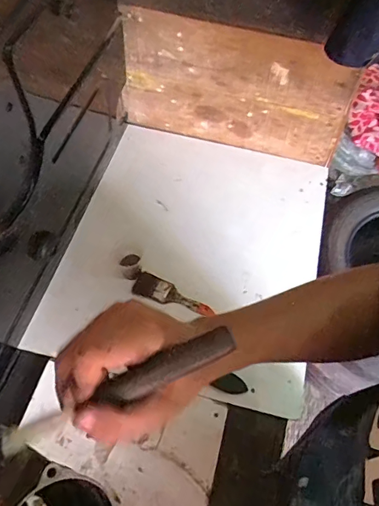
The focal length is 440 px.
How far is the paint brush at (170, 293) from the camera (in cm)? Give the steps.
Edges: (133, 285), (214, 312)
True size parallel to the image plane ≈ 18.6 cm
Apparent size = √((214 - 133)² + (312 - 285)²) = 85 px
Depth = focal length · true size / apparent size = 440 · 18.6 / 85 = 96.3 cm
